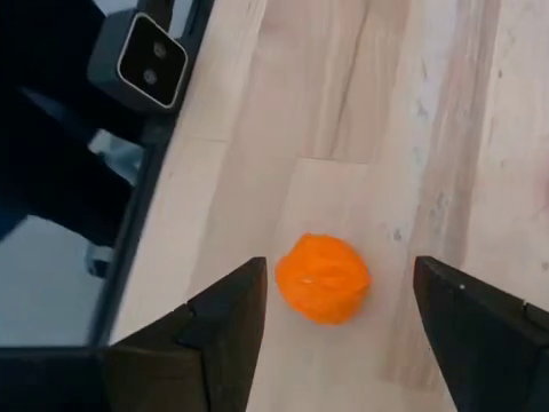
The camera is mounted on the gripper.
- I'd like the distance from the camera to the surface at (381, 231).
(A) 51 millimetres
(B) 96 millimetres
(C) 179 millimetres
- (C)
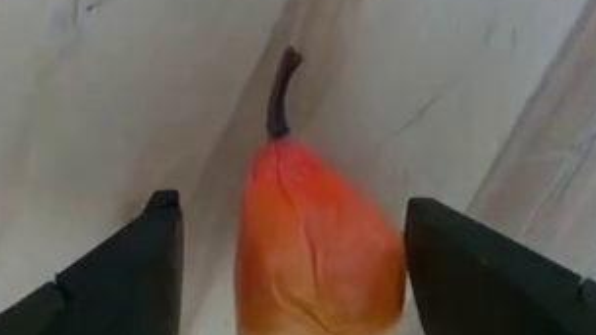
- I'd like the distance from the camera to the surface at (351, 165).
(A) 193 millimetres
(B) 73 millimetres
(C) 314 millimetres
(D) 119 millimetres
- (D)
